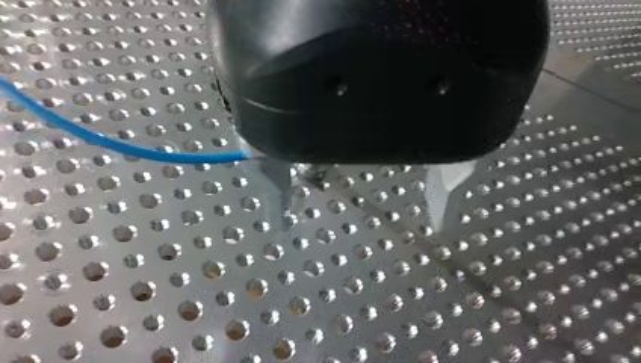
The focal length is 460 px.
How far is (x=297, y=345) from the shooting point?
0.611 feet

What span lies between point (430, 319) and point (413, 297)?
0.041 ft

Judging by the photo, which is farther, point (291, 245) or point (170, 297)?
point (291, 245)

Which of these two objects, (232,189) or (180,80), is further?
(180,80)

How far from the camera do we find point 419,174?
0.271 m

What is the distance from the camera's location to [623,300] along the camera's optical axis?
25.5 cm

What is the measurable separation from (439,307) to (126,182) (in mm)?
157

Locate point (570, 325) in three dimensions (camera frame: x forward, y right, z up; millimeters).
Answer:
(234, 125, -68)

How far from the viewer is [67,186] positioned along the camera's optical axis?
203 millimetres

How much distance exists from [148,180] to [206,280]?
5.8 centimetres

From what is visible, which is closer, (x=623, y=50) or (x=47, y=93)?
(x=47, y=93)

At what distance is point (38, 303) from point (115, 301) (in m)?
0.026

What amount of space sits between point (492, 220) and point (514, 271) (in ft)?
0.108

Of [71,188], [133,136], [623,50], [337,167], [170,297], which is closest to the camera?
[170,297]

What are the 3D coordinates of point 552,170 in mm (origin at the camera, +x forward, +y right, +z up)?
(312, 154, 15)

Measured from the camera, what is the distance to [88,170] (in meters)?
0.210

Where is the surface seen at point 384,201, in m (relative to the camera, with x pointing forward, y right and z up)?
(0.251, 0.033, -0.006)

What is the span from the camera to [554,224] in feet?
0.911

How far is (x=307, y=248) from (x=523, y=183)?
15.9 centimetres

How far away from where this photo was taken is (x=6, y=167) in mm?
200

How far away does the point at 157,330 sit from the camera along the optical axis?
176 mm

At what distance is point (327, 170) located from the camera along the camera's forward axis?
0.826ft

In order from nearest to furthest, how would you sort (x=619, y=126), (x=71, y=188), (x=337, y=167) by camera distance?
(x=71, y=188) < (x=337, y=167) < (x=619, y=126)
